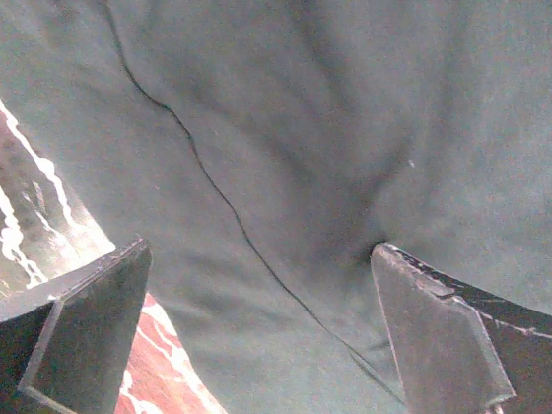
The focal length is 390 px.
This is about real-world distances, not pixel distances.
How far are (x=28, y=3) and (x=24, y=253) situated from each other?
0.434 ft

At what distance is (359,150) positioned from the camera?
14.9cm

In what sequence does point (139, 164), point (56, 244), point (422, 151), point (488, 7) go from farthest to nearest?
point (56, 244), point (139, 164), point (422, 151), point (488, 7)

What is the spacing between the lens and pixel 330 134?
149mm

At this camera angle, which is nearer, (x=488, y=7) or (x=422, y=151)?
(x=488, y=7)

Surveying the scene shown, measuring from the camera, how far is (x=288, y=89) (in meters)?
0.146

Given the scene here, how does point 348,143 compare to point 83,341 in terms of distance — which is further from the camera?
point 348,143

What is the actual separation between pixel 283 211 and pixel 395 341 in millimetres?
68

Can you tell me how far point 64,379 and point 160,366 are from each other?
14.7 centimetres

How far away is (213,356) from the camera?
20.8 centimetres

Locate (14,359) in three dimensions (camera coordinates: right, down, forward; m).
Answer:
(-0.047, 0.028, 0.068)

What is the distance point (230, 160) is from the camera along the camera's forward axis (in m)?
0.163

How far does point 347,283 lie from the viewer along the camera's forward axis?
0.172 metres

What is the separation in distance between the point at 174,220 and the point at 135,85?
6.3 centimetres

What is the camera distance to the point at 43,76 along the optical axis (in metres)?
0.169

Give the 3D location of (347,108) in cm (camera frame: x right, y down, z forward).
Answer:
(2.7, -3.7, 14.4)

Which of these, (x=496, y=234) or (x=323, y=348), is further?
(x=323, y=348)

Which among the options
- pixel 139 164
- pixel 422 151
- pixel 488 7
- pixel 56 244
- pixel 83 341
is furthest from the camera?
pixel 56 244

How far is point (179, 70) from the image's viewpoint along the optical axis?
153mm

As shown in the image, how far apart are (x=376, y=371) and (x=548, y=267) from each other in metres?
0.088

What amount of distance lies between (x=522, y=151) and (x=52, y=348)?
154 millimetres

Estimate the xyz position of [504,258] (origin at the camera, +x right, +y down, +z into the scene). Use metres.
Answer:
(0.090, 0.020, 0.152)

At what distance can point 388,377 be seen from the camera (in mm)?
186
